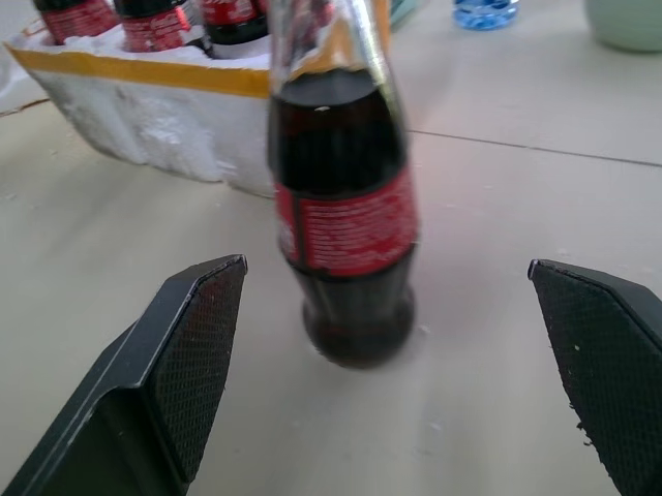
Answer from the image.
Question: How far is the spot at (351, 181) from me, looking through this camera? (in m)
Answer: About 0.124 m from the camera.

Question: the depth at the spot at (309, 198)? (in m)
Answer: 0.130 m from the camera.

Question: Is it the case that the spot at (236, 304) is closer to the camera than the spot at (169, 460)? (Y/N)
Answer: N

Question: If you stretched a string from the spot at (236, 304) straight to the spot at (603, 436), how long would it be? (in m)
Answer: Straight line: 0.077 m.

Question: How far away from the viewer does the spot at (100, 150) sit? (in m)
Answer: Roughly 0.351 m from the viewpoint.

Question: Tell me which of the spot at (358, 34) and the spot at (603, 436) is more distant from the lens.
Answer: The spot at (358, 34), it's more distant.

Question: Could you work out the distance between the spot at (100, 150) and the spot at (358, 34)? (in m)
Answer: I get 0.315 m.

Question: What's the distance between the spot at (351, 181) and the spot at (169, 460)? (in m)
Answer: About 0.087 m, straight-line.

